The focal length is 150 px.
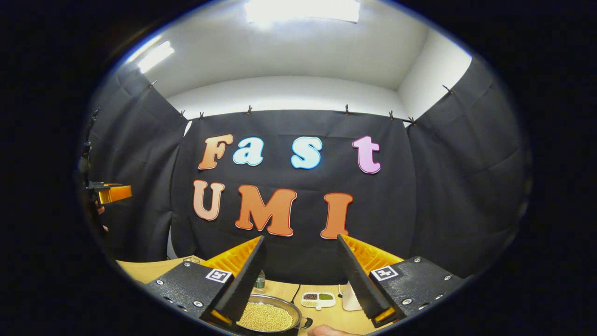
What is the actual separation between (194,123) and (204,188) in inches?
27.81

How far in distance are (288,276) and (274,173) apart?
73.1 cm

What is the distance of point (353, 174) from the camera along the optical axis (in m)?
0.791

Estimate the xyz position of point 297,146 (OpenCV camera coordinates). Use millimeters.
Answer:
(-7, -161, 857)

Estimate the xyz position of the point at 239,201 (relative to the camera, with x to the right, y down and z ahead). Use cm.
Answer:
(-34.8, 20.5, 81.4)

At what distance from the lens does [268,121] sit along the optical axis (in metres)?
0.947

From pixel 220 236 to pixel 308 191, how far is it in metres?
0.670

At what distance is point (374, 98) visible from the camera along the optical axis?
1.751 m

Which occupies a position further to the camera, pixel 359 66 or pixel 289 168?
pixel 359 66

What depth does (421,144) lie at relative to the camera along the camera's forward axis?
0.733 metres

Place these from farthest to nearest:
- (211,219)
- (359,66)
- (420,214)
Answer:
1. (359,66)
2. (211,219)
3. (420,214)

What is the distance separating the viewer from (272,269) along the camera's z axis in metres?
0.711

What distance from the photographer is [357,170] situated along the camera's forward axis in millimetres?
799

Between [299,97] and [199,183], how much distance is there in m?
1.688

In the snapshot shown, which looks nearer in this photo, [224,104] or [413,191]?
[413,191]

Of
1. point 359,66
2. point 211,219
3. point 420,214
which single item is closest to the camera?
point 420,214

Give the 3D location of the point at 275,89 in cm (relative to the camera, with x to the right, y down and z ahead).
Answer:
(-33.7, -133.9, 184.8)

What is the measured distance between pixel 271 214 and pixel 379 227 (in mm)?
625

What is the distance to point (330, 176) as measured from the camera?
79.7 centimetres

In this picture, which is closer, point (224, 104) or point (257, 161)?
point (257, 161)

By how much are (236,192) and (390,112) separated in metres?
1.267

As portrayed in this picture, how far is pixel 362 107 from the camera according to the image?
1.716 metres

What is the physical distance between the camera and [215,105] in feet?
5.951
